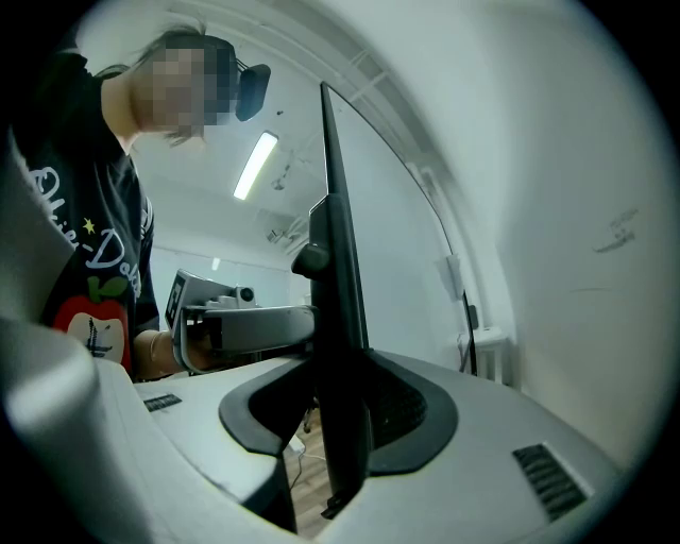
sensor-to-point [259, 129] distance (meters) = 1.67
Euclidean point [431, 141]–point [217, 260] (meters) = 4.19
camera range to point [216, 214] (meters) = 2.77
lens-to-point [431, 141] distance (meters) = 1.80
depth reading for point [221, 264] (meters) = 2.69
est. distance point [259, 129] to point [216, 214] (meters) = 2.02
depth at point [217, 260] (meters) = 2.65
